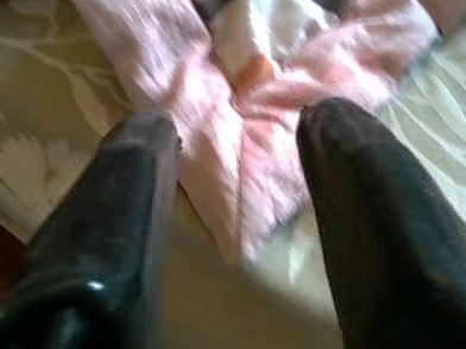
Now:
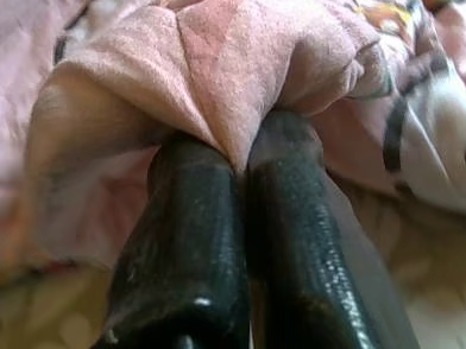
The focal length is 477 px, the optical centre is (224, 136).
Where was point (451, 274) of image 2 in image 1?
out of view
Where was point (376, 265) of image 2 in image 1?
on the gripper
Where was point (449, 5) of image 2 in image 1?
out of view
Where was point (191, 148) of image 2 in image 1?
on the gripper
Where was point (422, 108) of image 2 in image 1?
out of view
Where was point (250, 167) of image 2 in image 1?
on the gripper
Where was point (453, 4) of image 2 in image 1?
out of view
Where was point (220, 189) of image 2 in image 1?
on the gripper
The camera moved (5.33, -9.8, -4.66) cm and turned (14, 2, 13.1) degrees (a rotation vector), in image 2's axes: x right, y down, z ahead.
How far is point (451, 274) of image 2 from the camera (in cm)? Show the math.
In image 1: out of view, so can't triangulate
Depth: about 28.5 cm
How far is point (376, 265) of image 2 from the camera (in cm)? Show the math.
In image 1: it moves with the camera, so can't triangulate
Depth: about 5.8 cm
